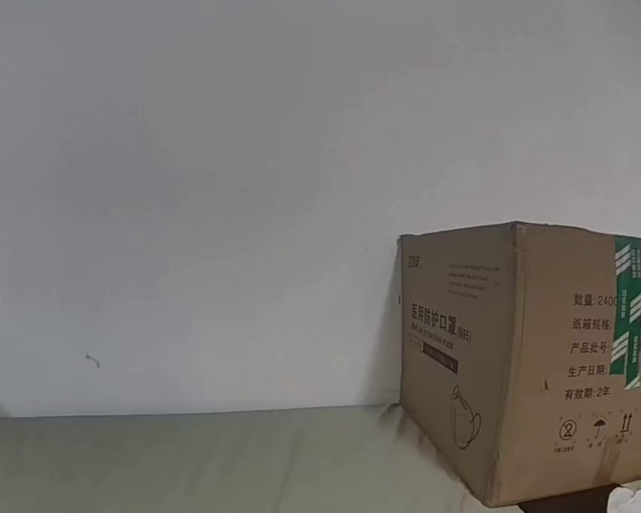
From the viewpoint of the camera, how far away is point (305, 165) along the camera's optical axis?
3.998 ft

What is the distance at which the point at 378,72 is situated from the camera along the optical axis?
4.093 feet

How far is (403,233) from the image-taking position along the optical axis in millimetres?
1259

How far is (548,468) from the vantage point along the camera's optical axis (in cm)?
65.2

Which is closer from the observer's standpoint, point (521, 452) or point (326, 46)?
point (521, 452)

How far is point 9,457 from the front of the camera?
2.496ft

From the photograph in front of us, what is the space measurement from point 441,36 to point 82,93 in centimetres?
111.0

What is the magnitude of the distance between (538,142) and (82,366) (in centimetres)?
162.2

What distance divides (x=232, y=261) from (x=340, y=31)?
78.0 cm

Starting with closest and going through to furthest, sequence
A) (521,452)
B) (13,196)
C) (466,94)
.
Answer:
(521,452)
(13,196)
(466,94)

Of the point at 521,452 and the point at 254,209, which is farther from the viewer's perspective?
the point at 254,209

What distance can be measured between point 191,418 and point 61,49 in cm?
121.8

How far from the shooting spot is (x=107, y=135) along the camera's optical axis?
3.729 feet

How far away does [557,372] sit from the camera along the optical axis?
65.0cm

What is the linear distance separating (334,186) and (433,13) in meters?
0.698

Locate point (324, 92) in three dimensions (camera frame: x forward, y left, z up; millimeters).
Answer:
(1225, -20, 485)

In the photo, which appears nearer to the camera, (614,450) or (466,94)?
(614,450)

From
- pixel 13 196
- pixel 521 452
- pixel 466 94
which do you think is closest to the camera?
pixel 521 452

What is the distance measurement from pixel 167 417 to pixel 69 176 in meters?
0.771

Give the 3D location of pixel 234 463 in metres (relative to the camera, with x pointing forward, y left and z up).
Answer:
(0.812, 0.177, -0.434)

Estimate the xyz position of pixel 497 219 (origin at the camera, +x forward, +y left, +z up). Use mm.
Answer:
(1304, -559, 136)

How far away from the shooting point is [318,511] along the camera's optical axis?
0.633m

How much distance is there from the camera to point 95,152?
44.53 inches
